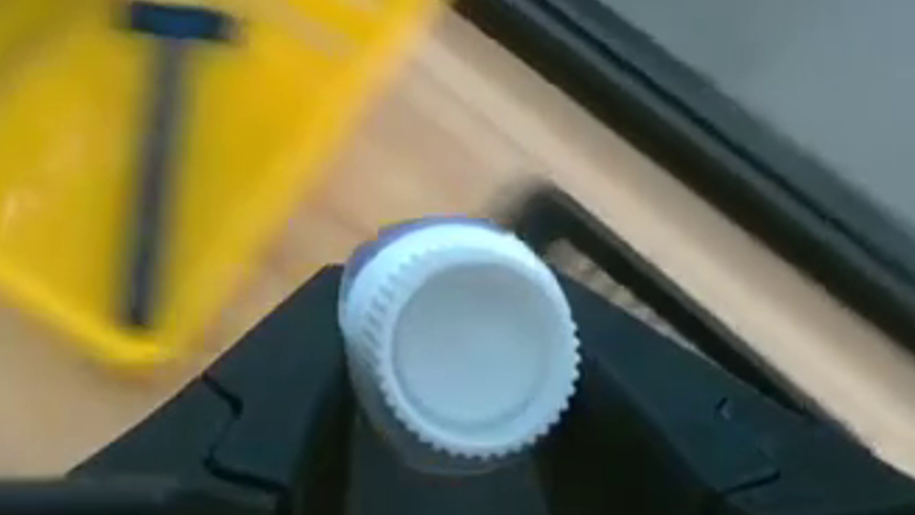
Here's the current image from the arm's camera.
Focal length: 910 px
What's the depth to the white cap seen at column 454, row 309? 84 mm
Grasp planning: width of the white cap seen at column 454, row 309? 21 mm
